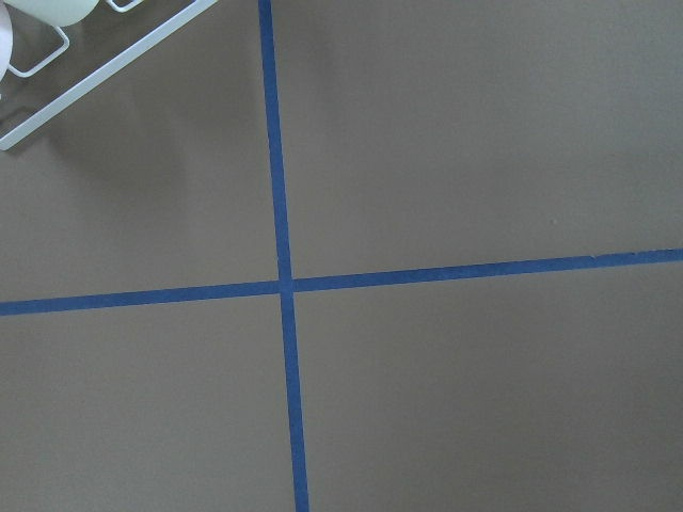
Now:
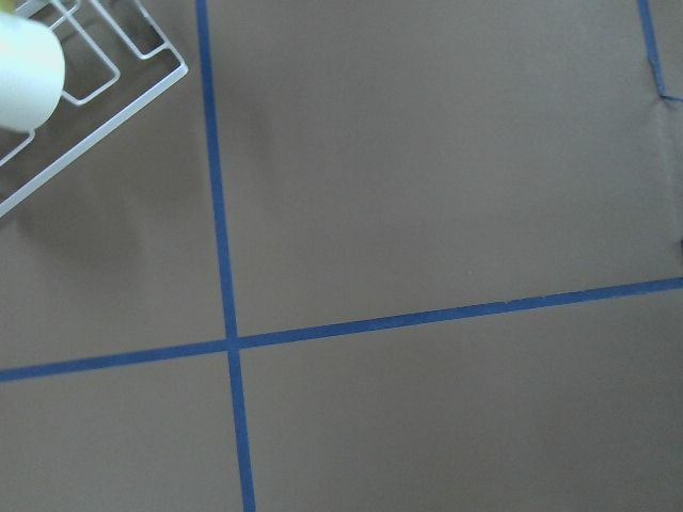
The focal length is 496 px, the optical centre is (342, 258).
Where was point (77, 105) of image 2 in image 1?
[117, 11]
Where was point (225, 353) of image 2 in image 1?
[277, 296]
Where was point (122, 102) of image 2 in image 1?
[168, 8]
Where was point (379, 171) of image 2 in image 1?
[458, 100]
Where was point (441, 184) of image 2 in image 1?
[528, 118]
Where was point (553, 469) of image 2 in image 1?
[634, 443]
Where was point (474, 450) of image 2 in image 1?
[548, 417]
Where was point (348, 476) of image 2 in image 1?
[408, 438]
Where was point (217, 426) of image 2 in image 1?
[265, 377]
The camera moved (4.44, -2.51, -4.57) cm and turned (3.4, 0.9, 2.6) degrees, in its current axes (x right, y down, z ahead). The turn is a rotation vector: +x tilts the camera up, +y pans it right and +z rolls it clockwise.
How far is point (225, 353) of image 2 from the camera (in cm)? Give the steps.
Same point in image 1: (277, 296)
Lens distortion: small
With the camera's turn undone = (277, 296) rotated by (-3.4, -0.9, -2.6) degrees = (271, 329)
Disparity in x = 271 - 225 = 46 px
Pixels from centre = 271 - 342 = -71 px
Depth = (focal length * move right - pixels from centre * move ahead) / disparity = (496 * 4.44 - (-71) * (-4.57)) / 46 = (2202.24 - 324.47) / 46 = 1877.77 / 46 = 40.8 cm
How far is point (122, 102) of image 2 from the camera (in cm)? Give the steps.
Same point in image 1: (168, 8)
Lens distortion: small
With the camera's turn undone = (168, 8) rotated by (-3.4, -0.9, -2.6) degrees = (154, 51)
Disparity in y = 51 - 102 = -51 px
Pixels from centre = 51 - 258 = -207 px
Depth = (focal length * move down - pixels from centre * move ahead) / disparity = (496 * (-2.51) - (-207) * (-4.57)) / (-51) = (-1244.96 - 945.99) / (-51) = -2190.95 / (-51) = 43.0 cm
